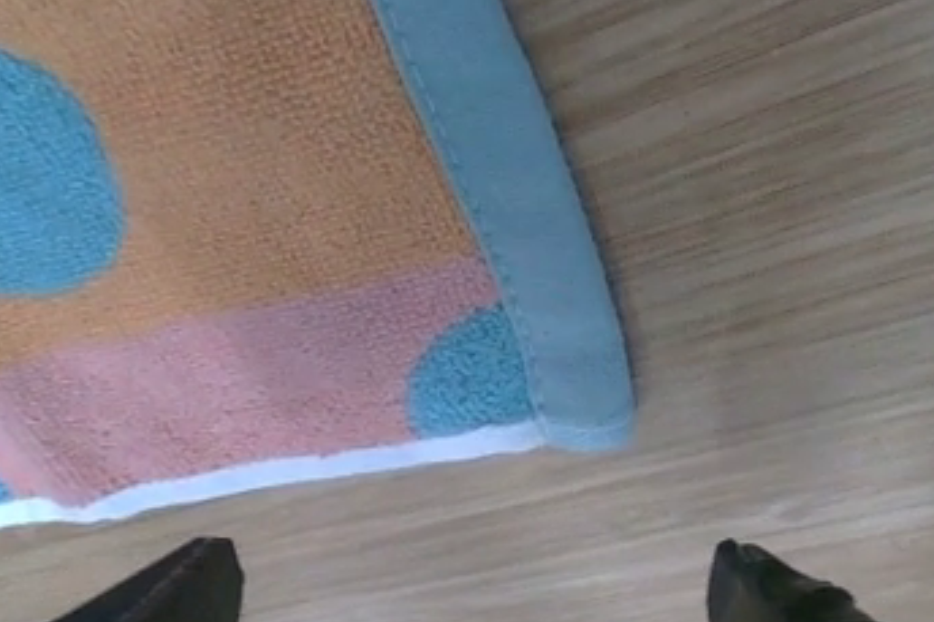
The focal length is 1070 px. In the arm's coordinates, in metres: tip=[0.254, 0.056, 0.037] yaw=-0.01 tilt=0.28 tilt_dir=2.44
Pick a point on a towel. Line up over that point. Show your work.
Towel: at (90, 164)
Going straight down, the gripper lands at: (506, 445)
Gap right in the image ≈ -0.061 m
Gap up in the image ≈ 0.040 m
Image right, in the arm's axes = (cos(yaw), sin(yaw)) = (cos(-0.01), sin(-0.01)) = (1.000, -0.010)
Image up, in the arm's axes = (-sin(yaw), cos(yaw)) = (0.010, 1.000)
Move = gap right × image right + gap up × image up = -0.061 × (1.000, -0.010) + 0.040 × (0.010, 1.000) = (-0.061, 0.041) m
New position = tip + move = (0.254, 0.056) + (-0.061, 0.041) = (0.193, 0.097) m
Distance to move = √((-0.061)² + 0.041²) = 0.073 m
Lined up already (within 0.02 m)? 0.073 ≥ 0.02, so no
